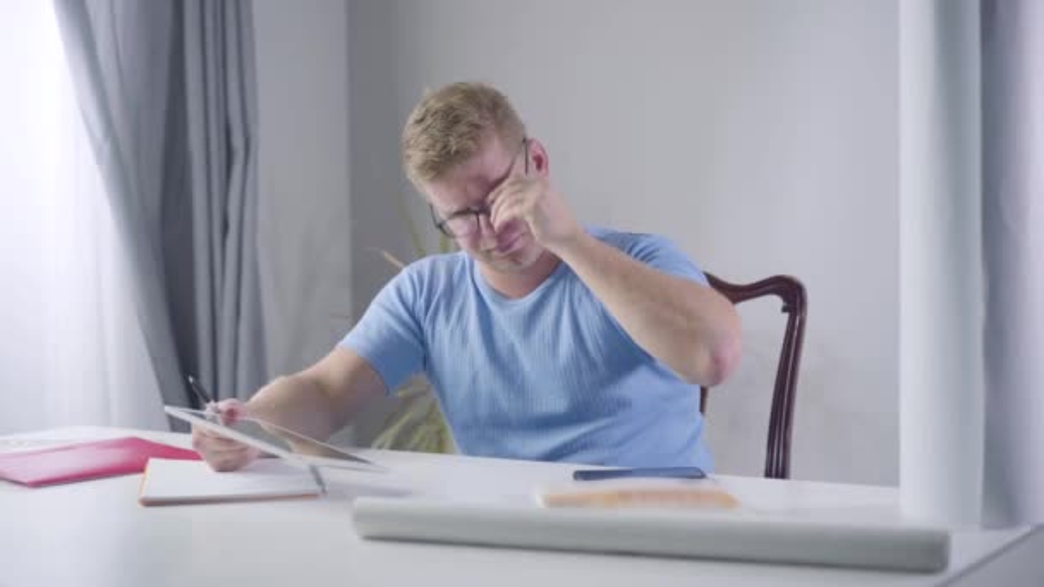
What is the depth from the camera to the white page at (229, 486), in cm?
108.7
